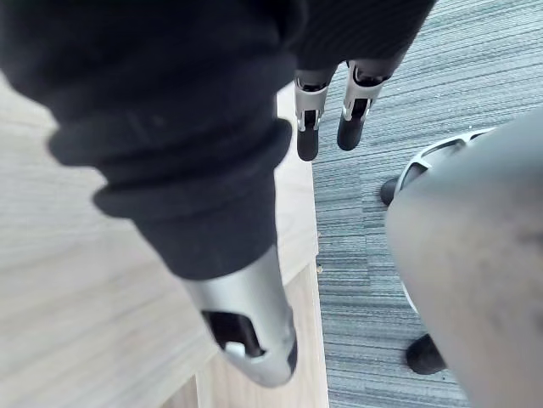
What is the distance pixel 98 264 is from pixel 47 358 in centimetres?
3.6

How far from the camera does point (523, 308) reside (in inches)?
3.50

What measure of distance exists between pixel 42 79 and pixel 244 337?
0.212 feet

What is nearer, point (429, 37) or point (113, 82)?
point (113, 82)

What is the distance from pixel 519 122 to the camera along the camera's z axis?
11.7 centimetres

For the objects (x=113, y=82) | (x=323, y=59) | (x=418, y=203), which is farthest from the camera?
(x=418, y=203)

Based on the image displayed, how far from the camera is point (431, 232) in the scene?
12.0cm

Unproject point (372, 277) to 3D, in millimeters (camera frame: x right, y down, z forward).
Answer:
(247, 142, 580)

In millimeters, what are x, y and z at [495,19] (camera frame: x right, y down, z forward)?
(442, -371, 472)

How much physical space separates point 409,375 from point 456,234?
0.615 m

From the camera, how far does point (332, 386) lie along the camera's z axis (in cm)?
62.4

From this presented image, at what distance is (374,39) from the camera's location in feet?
0.240

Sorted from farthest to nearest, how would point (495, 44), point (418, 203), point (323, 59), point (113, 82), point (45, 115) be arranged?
1. point (495, 44)
2. point (418, 203)
3. point (45, 115)
4. point (323, 59)
5. point (113, 82)

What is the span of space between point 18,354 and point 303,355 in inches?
23.29

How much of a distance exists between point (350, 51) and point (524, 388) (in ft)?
0.444

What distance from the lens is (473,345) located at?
10.8 cm

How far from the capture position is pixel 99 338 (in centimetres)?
10.9

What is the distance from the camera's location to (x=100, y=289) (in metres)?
0.111

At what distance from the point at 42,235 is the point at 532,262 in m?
0.174

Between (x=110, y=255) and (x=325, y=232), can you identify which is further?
(x=325, y=232)

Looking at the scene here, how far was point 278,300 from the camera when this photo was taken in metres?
0.071

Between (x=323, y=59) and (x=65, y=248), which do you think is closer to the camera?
(x=323, y=59)

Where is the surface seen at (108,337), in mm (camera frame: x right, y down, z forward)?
(-68, 53, 112)
